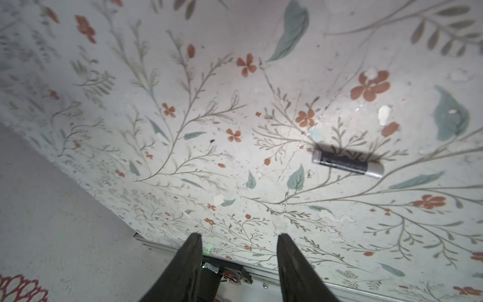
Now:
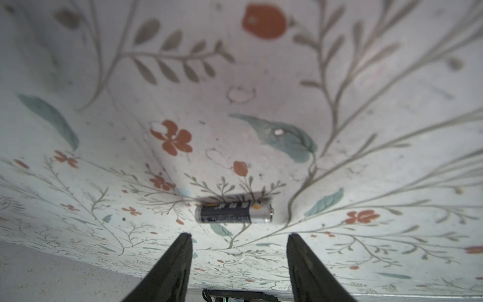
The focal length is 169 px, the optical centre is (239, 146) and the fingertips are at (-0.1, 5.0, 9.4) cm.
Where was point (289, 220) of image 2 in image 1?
[371, 188]
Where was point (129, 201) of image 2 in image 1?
[246, 125]
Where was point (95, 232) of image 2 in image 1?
[152, 146]
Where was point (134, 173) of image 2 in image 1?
[293, 101]
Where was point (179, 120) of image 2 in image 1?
[394, 75]
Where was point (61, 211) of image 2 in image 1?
[151, 110]
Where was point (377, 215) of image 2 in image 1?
[443, 204]
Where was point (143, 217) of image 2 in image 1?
[236, 145]
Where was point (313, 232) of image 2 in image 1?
[376, 206]
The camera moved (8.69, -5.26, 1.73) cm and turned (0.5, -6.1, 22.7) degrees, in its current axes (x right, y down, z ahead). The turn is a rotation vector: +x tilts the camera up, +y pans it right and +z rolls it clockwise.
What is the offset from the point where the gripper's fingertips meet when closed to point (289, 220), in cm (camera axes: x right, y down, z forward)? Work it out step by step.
In image 1: (371, 188)
Lens distortion: small
Corrected for the turn = (371, 188) rotated by (-0.5, 6.1, -22.7) degrees = (410, 130)
Disparity in x = 410 − 289 = 121 px
Pixels from centre = 410 − 239 = 171 px
Depth = (focal length × move right − pixels from centre × move ahead) / disparity = (169 × 8.69 − 171 × 1.73) / 121 = (1468.61 − 295.83) / 121 = 1172.78 / 121 = 9.7 cm
Right of the camera ≈ 2.8 cm
Down from the camera ≈ 3.9 cm
From the fingertips = (right, down, depth) − fingertips = (2.8, 3.9, 9.7) − (-0.1, 5.0, 9.4) = (2.9, -1.1, 0.3) cm
Between the fingers? maybe
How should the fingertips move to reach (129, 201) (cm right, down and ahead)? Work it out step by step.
In image 1: (246, 125)
Lens distortion: small
Corrected for the turn = (246, 125) rotated by (-0.5, 6.1, -22.7) degrees = (255, 122)
Disparity in x = 255 − 129 = 126 px
Pixels from centre = 255 − 239 = 16 px
Depth = (focal length × move right − pixels from centre × move ahead) / disparity = (169 × 8.69 − 16 × 1.73) / 126 = (1468.61 − 27.68) / 126 = 1440.93 / 126 = 11.4 cm
Right of the camera ≈ -7.5 cm
Down from the camera ≈ 3.5 cm
From the fingertips = (right, down, depth) − fingertips = (-7.5, 3.5, 11.4) − (-0.1, 5.0, 9.4) = (-7.4, -1.5, 2.0) cm
Between the fingers? no
